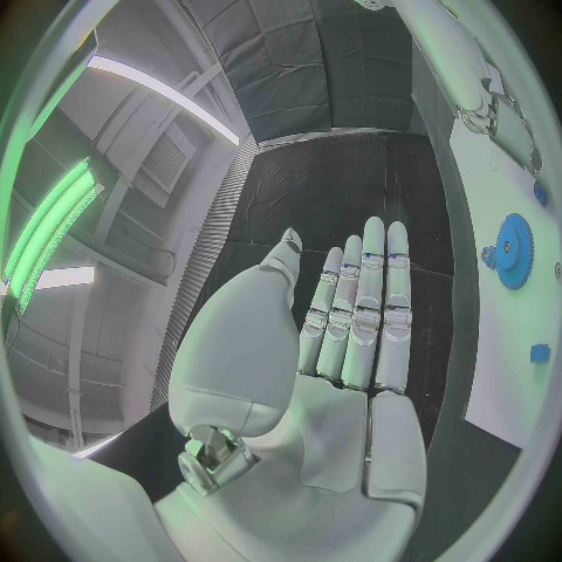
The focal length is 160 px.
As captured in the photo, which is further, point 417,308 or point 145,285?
point 145,285

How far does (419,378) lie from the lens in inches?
16.50

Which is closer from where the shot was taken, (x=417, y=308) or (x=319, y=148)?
(x=417, y=308)

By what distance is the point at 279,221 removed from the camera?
37.25 inches

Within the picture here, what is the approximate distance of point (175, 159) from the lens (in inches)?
54.70

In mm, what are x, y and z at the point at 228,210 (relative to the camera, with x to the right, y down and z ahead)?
(-464, -489, 1247)

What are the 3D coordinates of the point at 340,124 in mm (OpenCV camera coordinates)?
(457, -1034, 1016)

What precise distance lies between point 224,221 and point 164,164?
1.066 meters

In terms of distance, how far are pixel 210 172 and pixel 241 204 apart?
0.898 metres

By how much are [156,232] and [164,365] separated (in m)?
1.069

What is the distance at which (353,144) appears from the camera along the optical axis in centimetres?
89.7

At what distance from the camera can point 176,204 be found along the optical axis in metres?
1.478

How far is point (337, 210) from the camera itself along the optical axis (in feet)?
2.595

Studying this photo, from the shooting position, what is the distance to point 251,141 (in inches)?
61.33

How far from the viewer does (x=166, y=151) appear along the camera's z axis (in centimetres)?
127.0

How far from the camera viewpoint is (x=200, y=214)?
4.730 feet

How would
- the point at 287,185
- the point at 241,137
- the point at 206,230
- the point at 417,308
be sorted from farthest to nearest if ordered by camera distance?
the point at 241,137, the point at 206,230, the point at 287,185, the point at 417,308

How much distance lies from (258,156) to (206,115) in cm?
75.4

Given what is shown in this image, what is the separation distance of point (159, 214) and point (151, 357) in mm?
1173

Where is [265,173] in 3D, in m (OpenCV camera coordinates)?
(-0.154, -0.710, 1.183)

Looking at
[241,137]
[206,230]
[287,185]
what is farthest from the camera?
[241,137]

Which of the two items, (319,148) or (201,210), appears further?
(201,210)

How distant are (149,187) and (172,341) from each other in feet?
4.292
